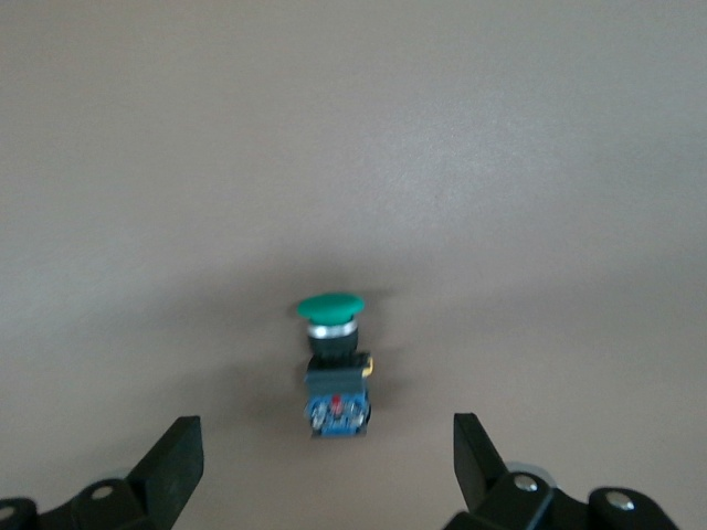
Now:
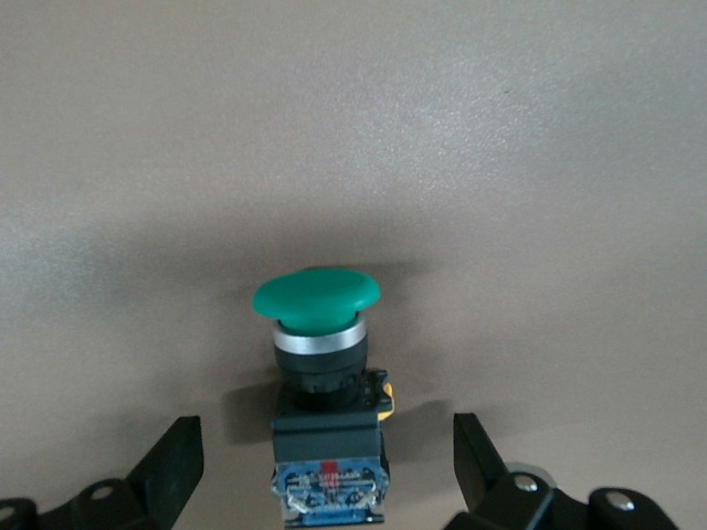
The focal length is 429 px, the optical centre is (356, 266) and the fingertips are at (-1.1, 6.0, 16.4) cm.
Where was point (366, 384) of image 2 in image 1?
[357, 357]
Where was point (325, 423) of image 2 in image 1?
[334, 374]
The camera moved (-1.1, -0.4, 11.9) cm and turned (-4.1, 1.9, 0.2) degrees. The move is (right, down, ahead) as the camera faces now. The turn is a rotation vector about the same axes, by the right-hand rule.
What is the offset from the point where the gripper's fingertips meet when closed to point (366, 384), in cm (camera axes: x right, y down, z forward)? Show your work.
In image 1: (357, 357)
Lens distortion: small
Corrected for the turn = (357, 357) rotated by (4.1, -1.9, -0.2) degrees = (343, 325)
Shift in y = 325 - 384 = -59 px
Pixels from centre = 325 - 266 = 59 px
Depth = (focal length * move down - pixels from centre * move ahead) / shift = (429 * (-0.4) - 59 * 11.9) / (-59) = (-171.6 - 702.1) / (-59) = -873.7 / (-59) = 14.8 cm
Right of the camera = (x - centre x) * depth / focal length = (366 - 356) * 14.8 / 429 = 0.3 cm
Down from the camera = (y - centre y) * depth / focal length = (384 - 266) * 14.8 / 429 = 4.1 cm
Offset = (right, down, depth) - fingertips = (0.3, 4.1, 14.8) - (-1.1, 6.0, 16.4) = (1.4, -1.9, -1.6) cm
Between the fingers? no
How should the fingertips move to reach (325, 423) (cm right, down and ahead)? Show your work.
In image 1: (334, 374)
Lens distortion: small
Corrected for the turn = (334, 374) rotated by (4.1, -1.9, -0.2) degrees = (320, 342)
Shift in y = 342 - 423 = -81 px
Pixels from centre = 342 - 266 = 76 px
Depth = (focal length * move down - pixels from centre * move ahead) / shift = (429 * (-0.4) - 76 * 11.9) / (-81) = (-171.6 - 904.4) / (-81) = -1076 / (-81) = 13.3 cm
Right of the camera = (x - centre x) * depth / focal length = (325 - 356) * 13.3 / 429 = -1.0 cm
Down from the camera = (y - centre y) * depth / focal length = (423 - 266) * 13.3 / 429 = 4.9 cm
Offset = (right, down, depth) - fingertips = (-1.0, 4.9, 13.3) - (-1.1, 6.0, 16.4) = (0.1, -1.1, -3.1) cm
Between the fingers? maybe
